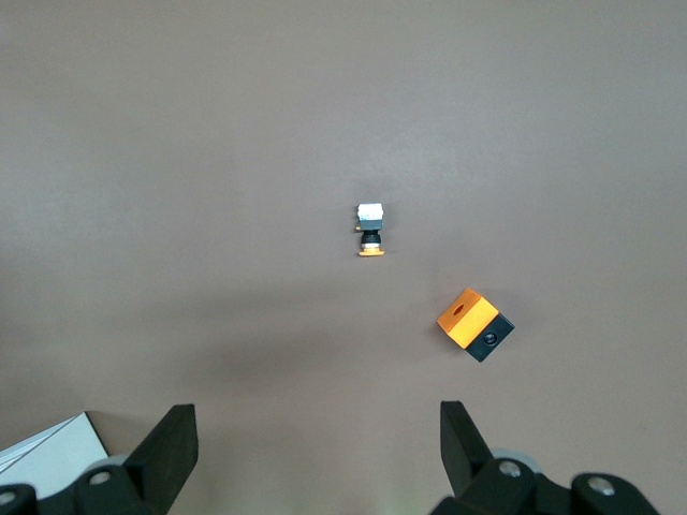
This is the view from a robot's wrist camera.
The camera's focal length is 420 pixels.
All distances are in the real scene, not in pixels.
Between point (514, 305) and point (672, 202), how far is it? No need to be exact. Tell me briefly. I'd say 0.28 meters.
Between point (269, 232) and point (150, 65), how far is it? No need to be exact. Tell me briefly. I'd say 0.30 meters.
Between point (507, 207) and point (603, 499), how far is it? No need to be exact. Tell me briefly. I'd say 0.58 meters.
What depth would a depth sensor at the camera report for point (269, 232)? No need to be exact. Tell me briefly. Looks like 0.64 meters.
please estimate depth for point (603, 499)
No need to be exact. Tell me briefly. It's 0.09 meters away.
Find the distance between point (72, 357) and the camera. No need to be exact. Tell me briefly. About 0.66 meters from the camera.
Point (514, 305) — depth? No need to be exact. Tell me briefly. Around 0.64 meters.
